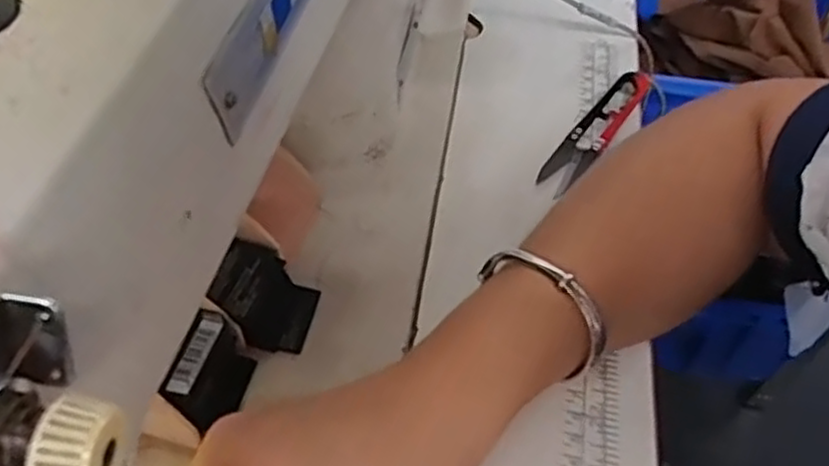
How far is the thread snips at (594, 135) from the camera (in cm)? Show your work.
Endpoints: (641, 72), (540, 184)
Actual size: about 8.9 cm
Size in pixels = sqrt((641 - 540)^2 + (184 - 72)^2) = 151 px
Focal length: about 740 px
Depth = focal length * actual size / size in pixels = 740 * 8.9 / 151 = 43.6 cm
